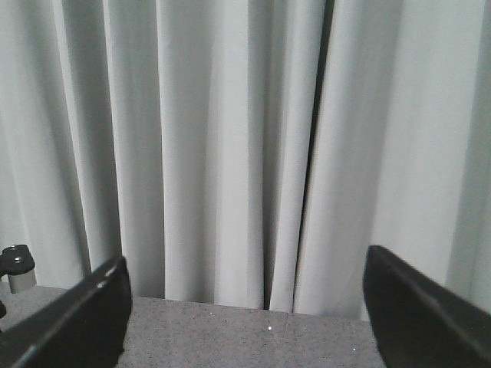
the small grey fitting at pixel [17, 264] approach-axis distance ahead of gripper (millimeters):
226
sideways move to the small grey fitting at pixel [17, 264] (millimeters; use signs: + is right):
-231
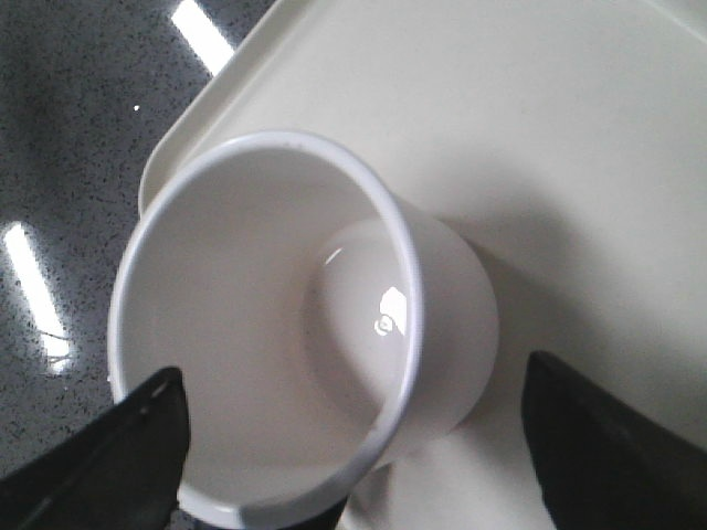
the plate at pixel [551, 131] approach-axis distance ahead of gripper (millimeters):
97
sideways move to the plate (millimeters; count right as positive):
67
